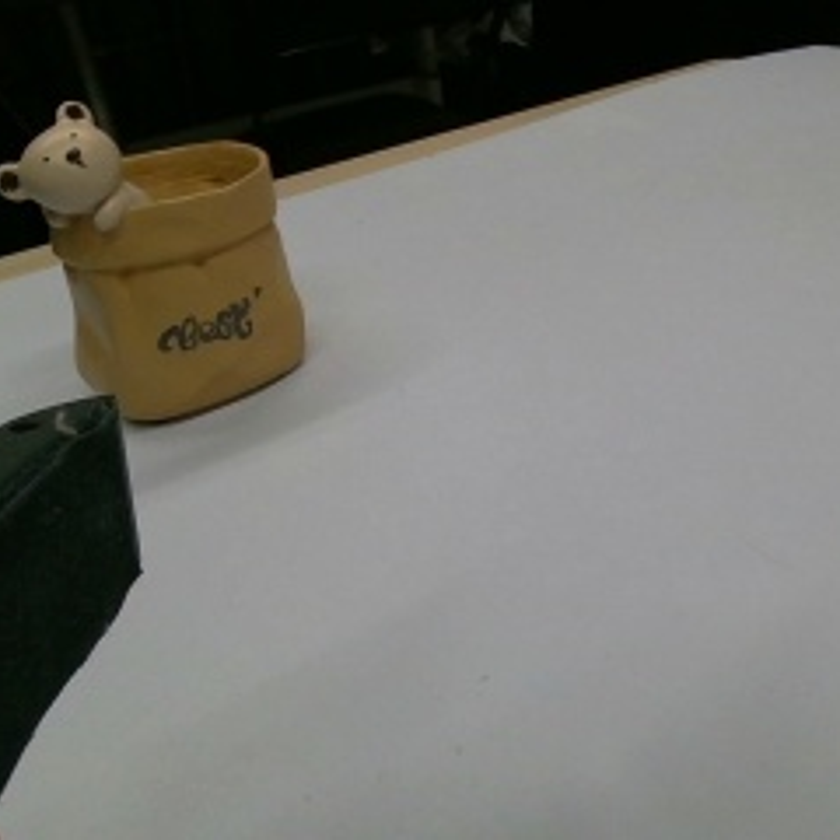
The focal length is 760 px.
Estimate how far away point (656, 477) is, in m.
0.227
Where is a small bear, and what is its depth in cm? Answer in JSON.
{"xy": [61, 176], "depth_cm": 21.6}
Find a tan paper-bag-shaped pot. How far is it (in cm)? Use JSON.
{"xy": [187, 302], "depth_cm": 25.1}
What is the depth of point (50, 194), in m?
0.219
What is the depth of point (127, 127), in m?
1.579
